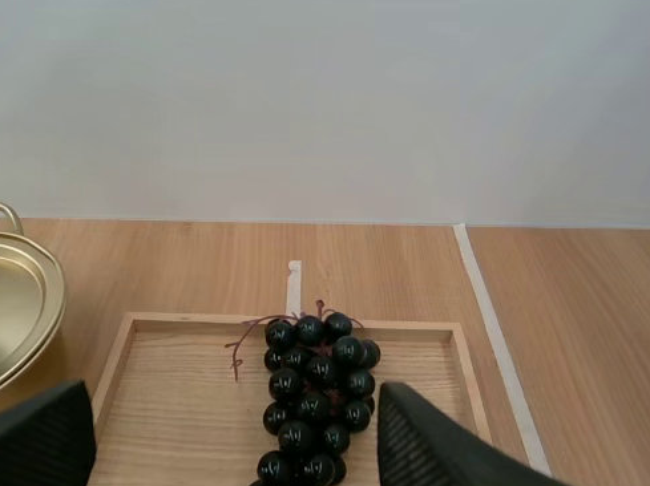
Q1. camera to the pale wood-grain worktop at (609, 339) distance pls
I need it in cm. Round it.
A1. I'd say 42 centimetres.

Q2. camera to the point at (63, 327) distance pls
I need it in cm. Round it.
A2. I'd say 40 centimetres.

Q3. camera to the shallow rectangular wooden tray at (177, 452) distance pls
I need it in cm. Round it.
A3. I'd say 32 centimetres.

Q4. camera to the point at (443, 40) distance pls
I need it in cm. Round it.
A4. I'd say 41 centimetres.

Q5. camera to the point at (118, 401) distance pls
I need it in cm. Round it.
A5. I'd say 35 centimetres.

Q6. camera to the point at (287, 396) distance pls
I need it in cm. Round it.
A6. I'd say 31 centimetres.

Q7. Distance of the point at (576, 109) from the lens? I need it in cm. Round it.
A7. About 45 centimetres.

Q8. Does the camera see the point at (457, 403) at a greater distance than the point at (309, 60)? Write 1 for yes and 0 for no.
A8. 0

